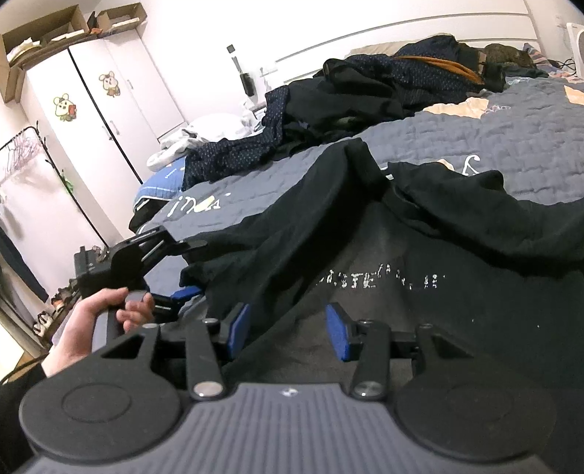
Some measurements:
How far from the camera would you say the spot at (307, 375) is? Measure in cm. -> 20.6 cm
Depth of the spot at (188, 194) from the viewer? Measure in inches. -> 28.7 in
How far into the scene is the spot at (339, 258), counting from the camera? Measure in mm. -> 302 mm
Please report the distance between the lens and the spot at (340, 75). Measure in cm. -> 66.4 cm
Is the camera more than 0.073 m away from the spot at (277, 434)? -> nope
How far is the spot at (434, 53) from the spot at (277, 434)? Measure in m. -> 1.004 m
